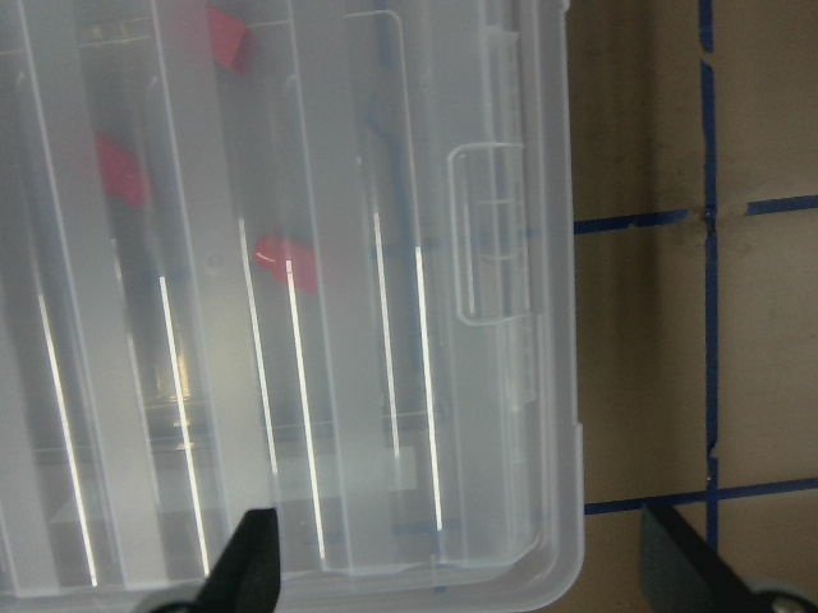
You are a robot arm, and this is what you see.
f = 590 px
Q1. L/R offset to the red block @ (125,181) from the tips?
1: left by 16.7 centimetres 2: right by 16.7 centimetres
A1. 1

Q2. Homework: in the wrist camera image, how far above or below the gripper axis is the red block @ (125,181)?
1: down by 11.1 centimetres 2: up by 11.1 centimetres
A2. 2

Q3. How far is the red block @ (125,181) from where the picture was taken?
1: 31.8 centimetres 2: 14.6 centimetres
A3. 1

